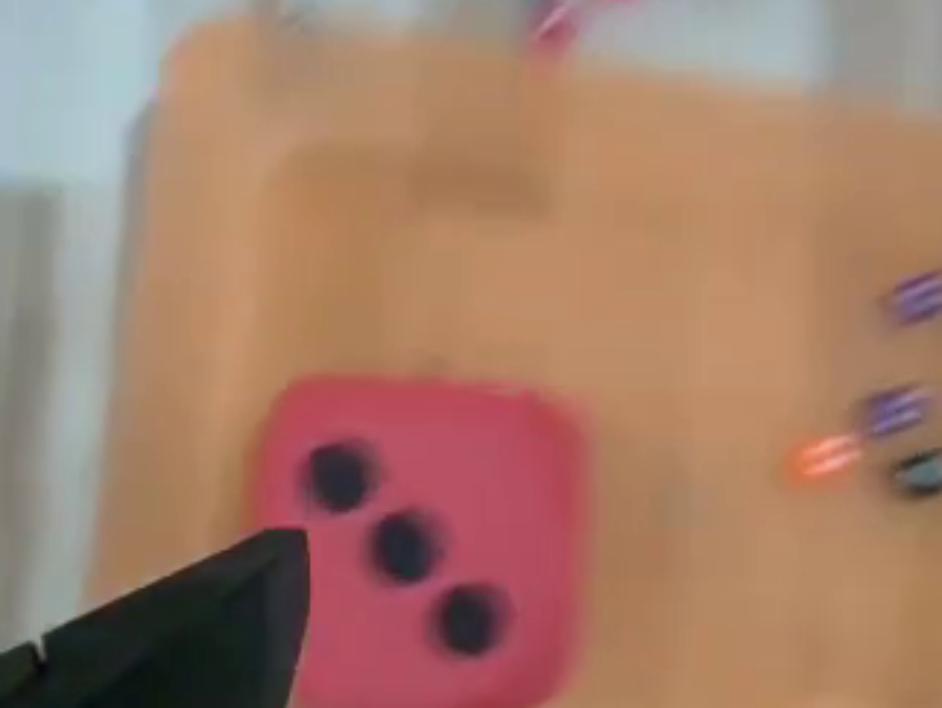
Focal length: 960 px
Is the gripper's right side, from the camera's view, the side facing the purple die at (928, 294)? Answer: yes
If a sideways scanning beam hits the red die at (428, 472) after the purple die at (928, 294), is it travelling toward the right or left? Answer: left
